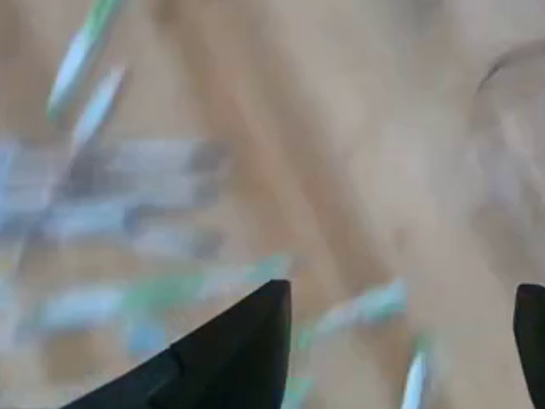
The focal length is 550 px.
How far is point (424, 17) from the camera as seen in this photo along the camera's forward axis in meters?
0.41

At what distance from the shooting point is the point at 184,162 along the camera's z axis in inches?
16.78

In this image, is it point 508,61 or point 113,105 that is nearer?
point 508,61

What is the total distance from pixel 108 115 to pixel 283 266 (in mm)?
179

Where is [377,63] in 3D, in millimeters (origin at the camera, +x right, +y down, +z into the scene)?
(81, -108, 414)

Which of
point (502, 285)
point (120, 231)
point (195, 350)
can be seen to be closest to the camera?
point (195, 350)

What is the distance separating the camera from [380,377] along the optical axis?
38.8 cm

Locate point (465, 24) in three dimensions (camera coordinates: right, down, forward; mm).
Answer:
(147, -138, 404)

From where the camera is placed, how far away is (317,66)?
0.42 m

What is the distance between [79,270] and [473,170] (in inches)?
11.90

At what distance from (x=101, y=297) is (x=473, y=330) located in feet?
0.90

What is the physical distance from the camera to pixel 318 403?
15.47 inches

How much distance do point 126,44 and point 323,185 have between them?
0.630 feet

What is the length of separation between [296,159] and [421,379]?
186 millimetres

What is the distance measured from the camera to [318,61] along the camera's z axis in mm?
422

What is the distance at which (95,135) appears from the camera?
0.44 metres

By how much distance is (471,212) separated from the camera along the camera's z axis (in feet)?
1.28

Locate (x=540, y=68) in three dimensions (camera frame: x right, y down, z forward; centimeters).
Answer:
(20.3, -10.4, 39.1)

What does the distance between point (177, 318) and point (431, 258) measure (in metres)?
0.19

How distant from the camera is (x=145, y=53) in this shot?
1.468 ft

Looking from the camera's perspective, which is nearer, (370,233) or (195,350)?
(195,350)

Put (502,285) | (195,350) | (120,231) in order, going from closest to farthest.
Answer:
1. (195,350)
2. (502,285)
3. (120,231)

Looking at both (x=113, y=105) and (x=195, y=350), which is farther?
(x=113, y=105)
